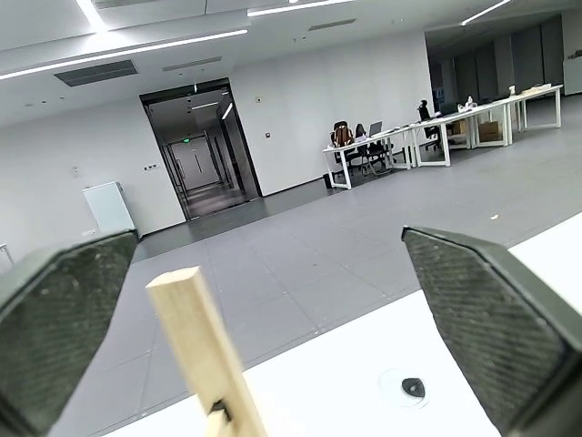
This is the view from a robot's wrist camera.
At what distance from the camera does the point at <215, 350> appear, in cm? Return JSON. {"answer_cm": 20.9}
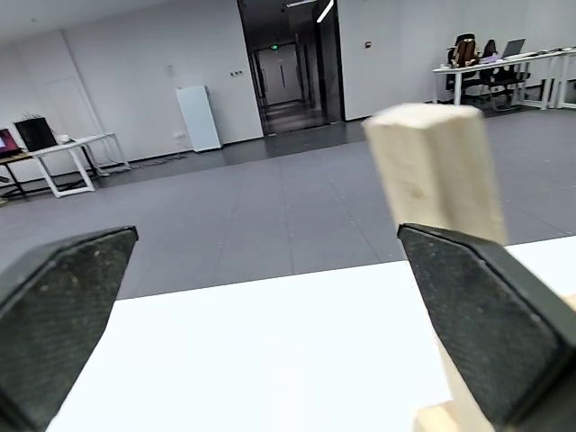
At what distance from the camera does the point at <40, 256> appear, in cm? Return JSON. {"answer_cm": 6.1}
